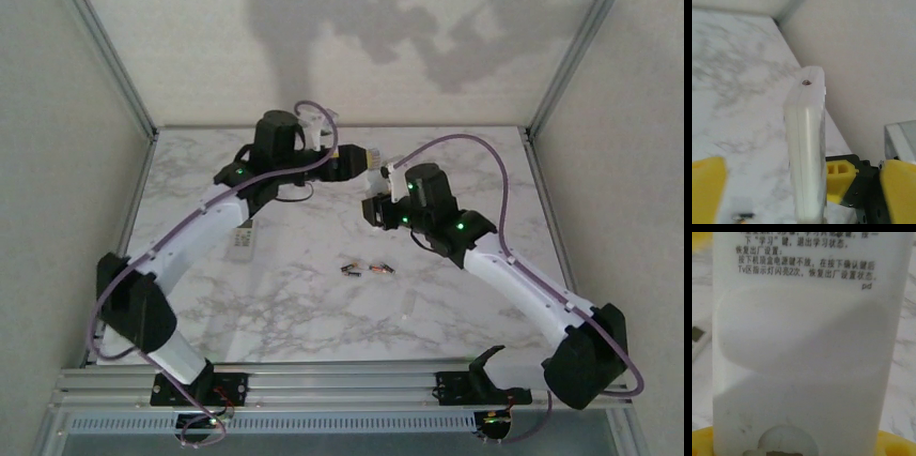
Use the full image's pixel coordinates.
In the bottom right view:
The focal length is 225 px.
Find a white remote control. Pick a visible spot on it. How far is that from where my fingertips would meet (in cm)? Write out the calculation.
Where the fingertips would meet: pixel (787, 436), depth ≈ 9.3 cm
White remote control: pixel (803, 354), depth ≈ 6.0 cm
Ahead = object depth - fingertip depth = 6.0 - 9.3 = -3.3 cm
Right of the fingertips ≈ 0.4 cm
Down from the fingertips ≈ -3.5 cm
Total distance = √(ahead² + right² + down²) = √((-3.3)² + 0.4² + (-3.5)²) = 4.8 cm
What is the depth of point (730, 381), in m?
0.07
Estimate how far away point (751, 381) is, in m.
0.06
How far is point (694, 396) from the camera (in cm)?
38.2
